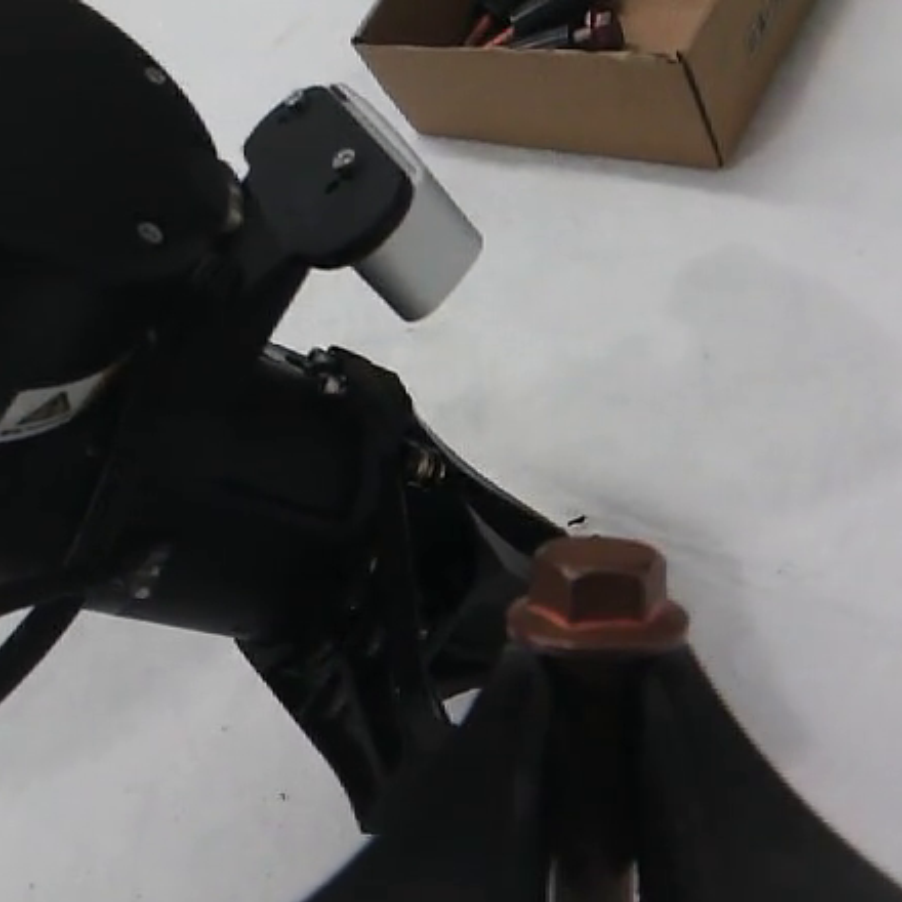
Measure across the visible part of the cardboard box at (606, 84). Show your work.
Actual size ≈ 14.7 cm
Opposite edges: (382, 84), (767, 84)
Apparent size = 767 - 382 = 385 px
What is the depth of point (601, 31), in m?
0.374
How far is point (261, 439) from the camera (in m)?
0.182
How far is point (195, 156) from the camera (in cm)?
16.4
